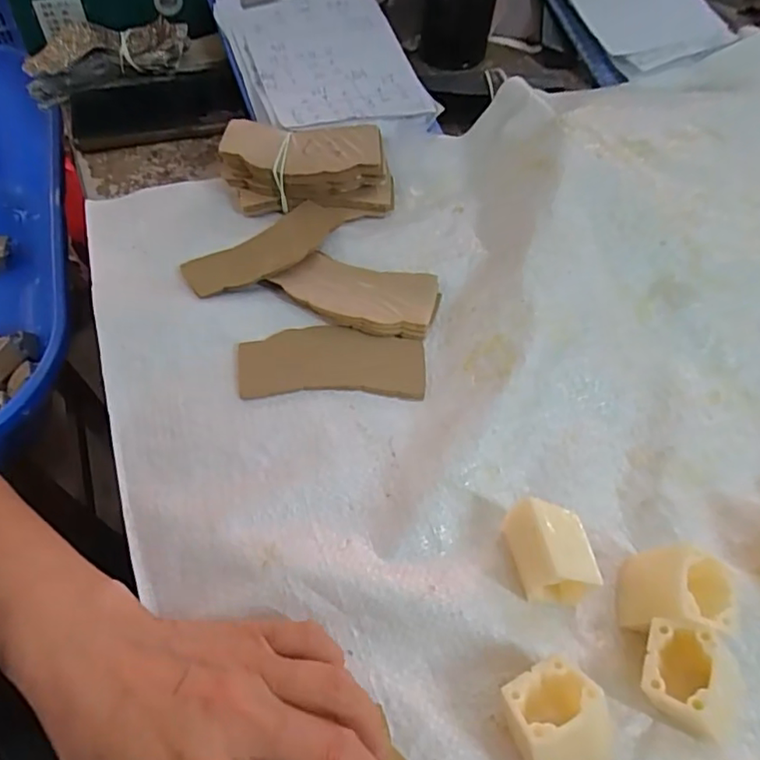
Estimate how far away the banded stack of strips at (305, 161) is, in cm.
42.6
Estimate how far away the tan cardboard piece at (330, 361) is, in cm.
35.9
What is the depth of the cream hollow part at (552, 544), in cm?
27.5
